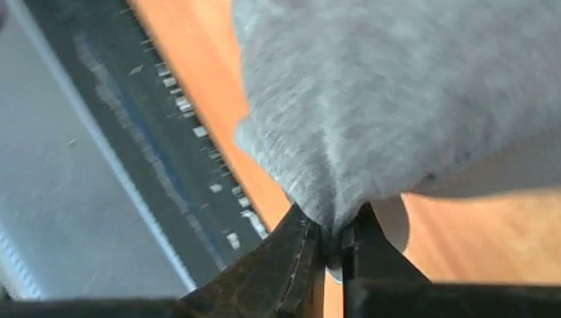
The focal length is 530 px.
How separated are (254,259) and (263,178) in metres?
0.260

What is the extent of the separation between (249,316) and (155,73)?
0.343 m

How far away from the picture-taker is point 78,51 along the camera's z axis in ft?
1.459

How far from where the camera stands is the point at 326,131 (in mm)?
130

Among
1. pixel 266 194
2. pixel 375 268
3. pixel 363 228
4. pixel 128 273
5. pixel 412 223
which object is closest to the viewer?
pixel 375 268

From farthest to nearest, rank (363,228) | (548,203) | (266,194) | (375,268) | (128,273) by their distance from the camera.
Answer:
(128,273) → (266,194) → (548,203) → (363,228) → (375,268)

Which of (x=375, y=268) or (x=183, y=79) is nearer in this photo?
(x=375, y=268)

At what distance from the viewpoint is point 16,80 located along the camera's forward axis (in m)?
0.540

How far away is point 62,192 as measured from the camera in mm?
569

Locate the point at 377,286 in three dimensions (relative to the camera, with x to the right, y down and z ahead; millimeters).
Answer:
(7, 9, 35)

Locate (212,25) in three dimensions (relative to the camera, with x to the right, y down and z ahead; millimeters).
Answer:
(-41, -83, 335)

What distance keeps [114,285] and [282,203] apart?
29.3 centimetres

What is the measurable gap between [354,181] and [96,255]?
503mm

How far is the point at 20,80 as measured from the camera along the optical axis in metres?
0.534

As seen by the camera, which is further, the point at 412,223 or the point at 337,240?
the point at 412,223

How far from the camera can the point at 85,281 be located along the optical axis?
2.033ft

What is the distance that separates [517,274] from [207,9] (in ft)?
0.775

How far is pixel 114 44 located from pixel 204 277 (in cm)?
19.6

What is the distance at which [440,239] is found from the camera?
279mm

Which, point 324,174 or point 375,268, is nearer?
point 375,268

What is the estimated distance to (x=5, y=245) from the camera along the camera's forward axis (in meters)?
0.749

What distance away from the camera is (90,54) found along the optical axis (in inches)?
17.14

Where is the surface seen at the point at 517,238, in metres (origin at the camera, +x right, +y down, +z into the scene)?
(0.117, 0.039, 0.247)
